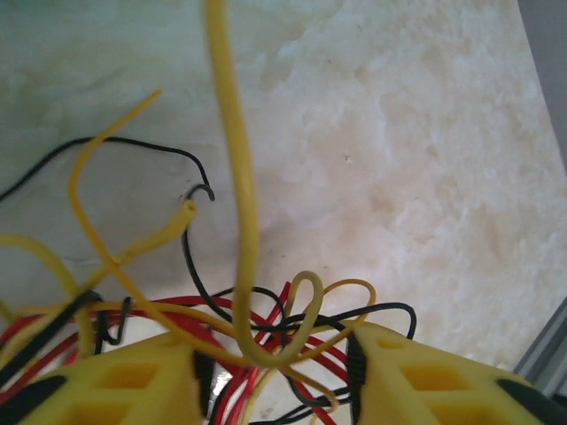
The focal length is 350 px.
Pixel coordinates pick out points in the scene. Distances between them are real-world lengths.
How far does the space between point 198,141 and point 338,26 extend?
0.402 ft

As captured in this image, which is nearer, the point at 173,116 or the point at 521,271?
the point at 173,116

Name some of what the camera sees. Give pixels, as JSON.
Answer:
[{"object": "thick yellow cable", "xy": [241, 159]}]

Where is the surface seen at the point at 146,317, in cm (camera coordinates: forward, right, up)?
(13.9, -5.2, -4.1)

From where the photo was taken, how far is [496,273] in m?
0.278

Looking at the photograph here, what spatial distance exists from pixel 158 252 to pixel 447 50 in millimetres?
264

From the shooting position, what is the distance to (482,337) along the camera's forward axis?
26.0 cm

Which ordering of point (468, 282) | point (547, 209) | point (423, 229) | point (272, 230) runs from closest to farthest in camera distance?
1. point (272, 230)
2. point (423, 229)
3. point (468, 282)
4. point (547, 209)

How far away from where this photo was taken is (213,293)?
158 mm

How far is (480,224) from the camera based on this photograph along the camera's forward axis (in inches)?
10.70

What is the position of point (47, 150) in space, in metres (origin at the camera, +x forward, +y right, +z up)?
(0.130, -0.086, 0.024)

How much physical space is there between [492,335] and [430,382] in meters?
0.243

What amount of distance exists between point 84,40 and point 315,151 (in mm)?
119

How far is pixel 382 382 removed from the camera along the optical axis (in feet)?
0.212

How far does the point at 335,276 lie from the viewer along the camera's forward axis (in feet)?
0.636

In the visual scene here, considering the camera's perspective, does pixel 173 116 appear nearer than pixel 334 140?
Yes

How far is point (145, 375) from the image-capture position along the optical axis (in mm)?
73

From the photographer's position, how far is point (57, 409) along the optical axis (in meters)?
0.056
